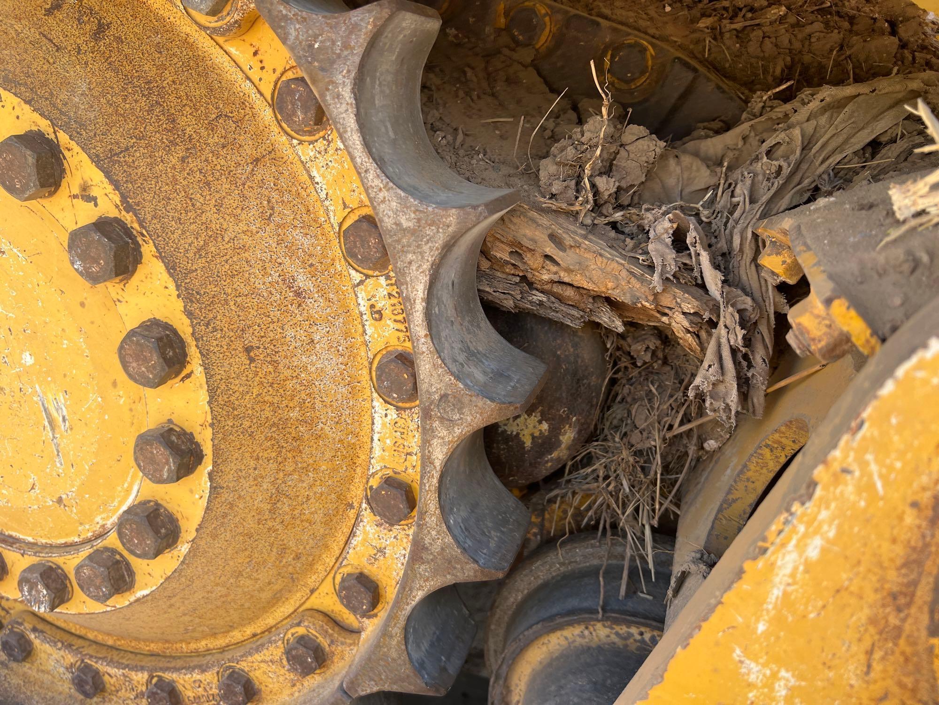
Q1. Depth reading at the rusty hex bolt at x=103, y=251?
A1. 70 cm.

Q2. From the camera, how far is point x=40, y=424?
A2. 83 cm.

Q3. Could you estimate how far the wood bark piece at x=583, y=278 is from the camera?
A3. 78 cm.

Q4. Work out how far the wood bark piece at x=583, y=278 is from the rusty hex bolt at x=103, y=251.
A4. 36 cm.

Q5. What is the distance between point x=825, y=8 and point x=201, y=434, measured point to point?
A5. 61 cm.

